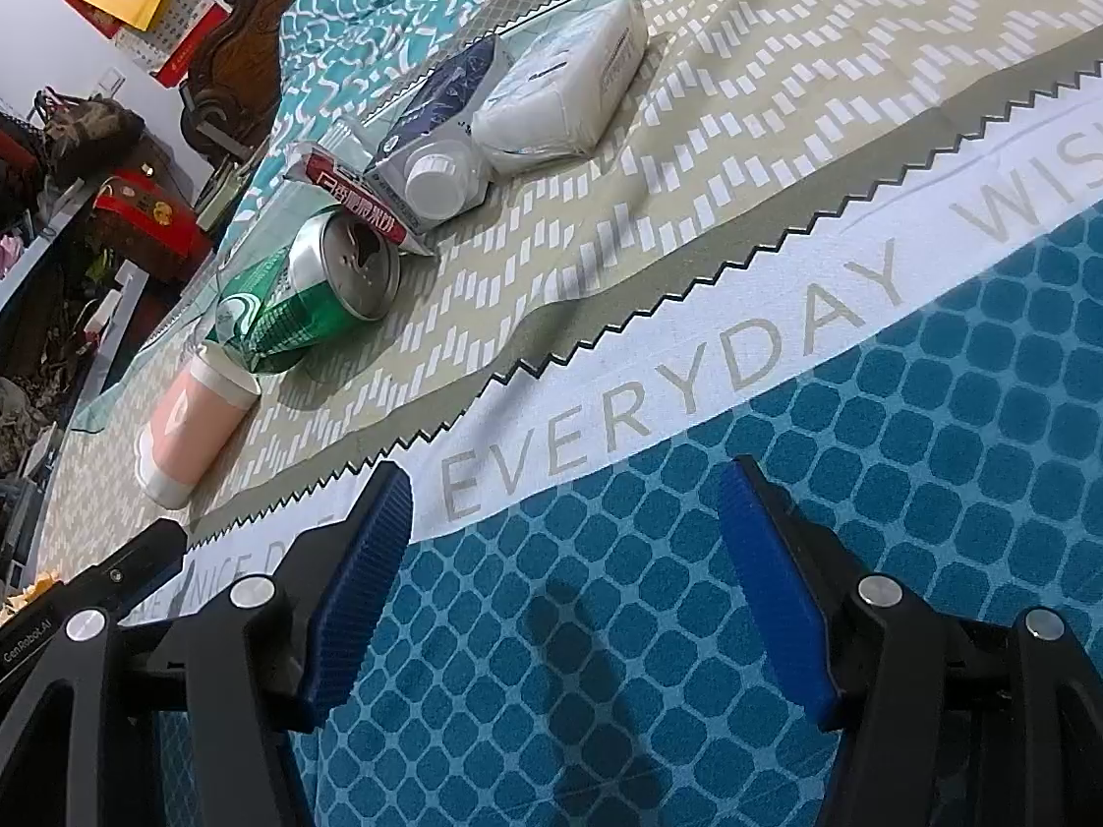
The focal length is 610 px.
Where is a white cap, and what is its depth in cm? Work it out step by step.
Pixel: (440, 187)
Endpoints: (412, 210), (465, 157)
Apparent size = √((465 − 412)² + (210 − 157)²) = 75 px
Real size ≈ 3.4 cm
Distance = focal length × real size / apparent size = 610 × 3.4 / 75 = 27.7 cm
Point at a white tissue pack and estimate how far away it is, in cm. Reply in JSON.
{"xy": [554, 103], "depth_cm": 23.5}
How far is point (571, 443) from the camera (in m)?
0.158
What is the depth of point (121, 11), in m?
1.496
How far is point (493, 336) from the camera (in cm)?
21.0
